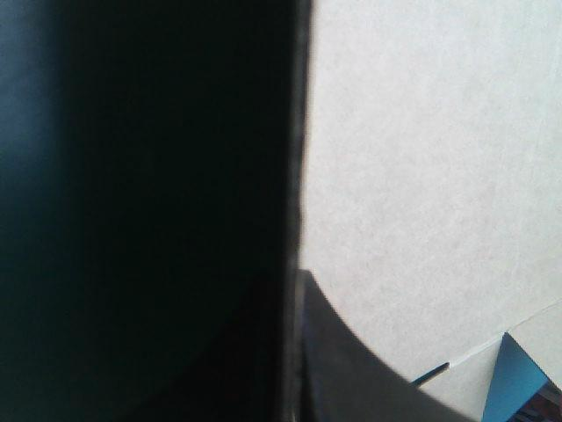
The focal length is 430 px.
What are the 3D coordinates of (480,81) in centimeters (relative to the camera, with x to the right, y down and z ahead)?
(8.9, -4.8, 19.3)

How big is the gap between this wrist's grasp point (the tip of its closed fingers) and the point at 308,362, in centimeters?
4.6

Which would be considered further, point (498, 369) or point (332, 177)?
point (498, 369)

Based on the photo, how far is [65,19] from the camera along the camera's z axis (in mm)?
96

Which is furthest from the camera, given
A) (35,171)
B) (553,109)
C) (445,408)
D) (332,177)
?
(553,109)

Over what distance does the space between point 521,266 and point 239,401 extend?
9.79 inches

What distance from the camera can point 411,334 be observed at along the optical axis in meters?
0.208

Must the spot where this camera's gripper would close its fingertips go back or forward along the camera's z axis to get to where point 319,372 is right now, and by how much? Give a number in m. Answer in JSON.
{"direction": "back", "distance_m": 0.049}

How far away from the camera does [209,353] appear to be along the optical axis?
7.8cm

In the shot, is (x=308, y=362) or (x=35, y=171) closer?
(x=308, y=362)

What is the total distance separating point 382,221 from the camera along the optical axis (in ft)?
0.577

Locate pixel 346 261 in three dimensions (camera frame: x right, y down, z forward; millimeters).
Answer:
(27, 28, 169)

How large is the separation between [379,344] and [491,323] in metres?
0.099

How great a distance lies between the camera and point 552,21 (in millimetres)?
217

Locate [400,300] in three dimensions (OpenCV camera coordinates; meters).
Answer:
(0.055, 0.050, 0.196)

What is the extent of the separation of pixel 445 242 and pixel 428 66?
0.084 meters

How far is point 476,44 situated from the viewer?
185 mm

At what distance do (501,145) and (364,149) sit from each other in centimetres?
9.6

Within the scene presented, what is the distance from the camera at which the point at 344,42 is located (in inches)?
5.64

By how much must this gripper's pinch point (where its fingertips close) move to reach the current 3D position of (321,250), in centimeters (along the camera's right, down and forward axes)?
(1.5, -0.9, 3.9)

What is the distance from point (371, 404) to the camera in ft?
0.200

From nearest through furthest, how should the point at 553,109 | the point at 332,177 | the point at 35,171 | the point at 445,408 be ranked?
the point at 445,408 → the point at 35,171 → the point at 332,177 → the point at 553,109

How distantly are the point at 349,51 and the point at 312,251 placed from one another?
0.230 ft

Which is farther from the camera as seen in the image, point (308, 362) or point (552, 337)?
point (552, 337)

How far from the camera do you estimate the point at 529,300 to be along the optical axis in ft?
0.913

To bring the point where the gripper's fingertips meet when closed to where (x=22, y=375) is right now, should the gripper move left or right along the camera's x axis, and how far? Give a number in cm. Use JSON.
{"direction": "left", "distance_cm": 6.5}

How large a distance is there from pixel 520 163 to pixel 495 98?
1.90 inches
